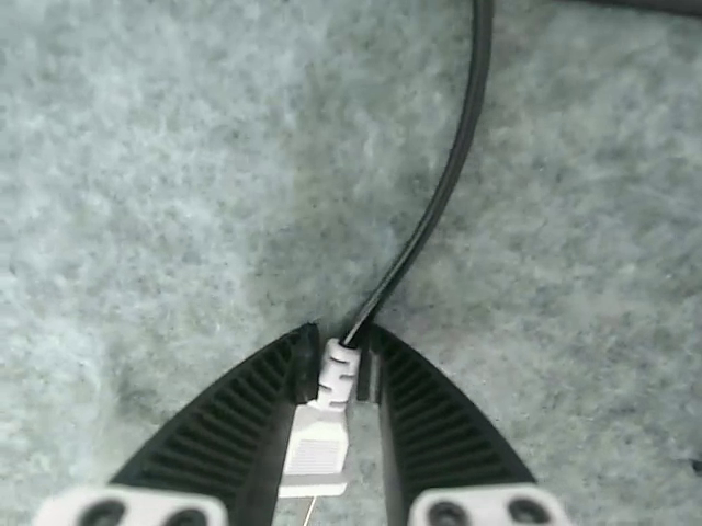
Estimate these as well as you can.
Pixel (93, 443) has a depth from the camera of 0.147 m.
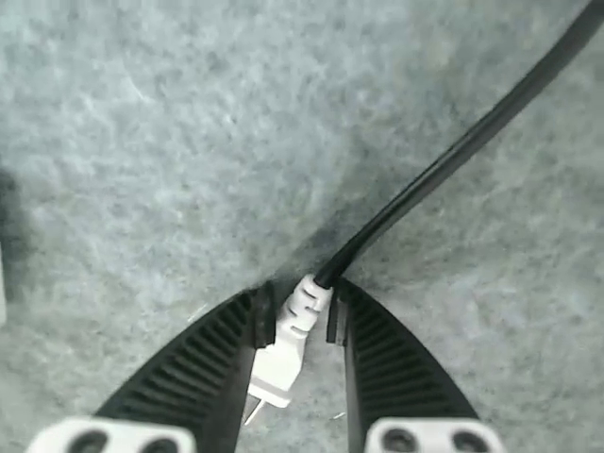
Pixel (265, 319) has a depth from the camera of 0.115 m.
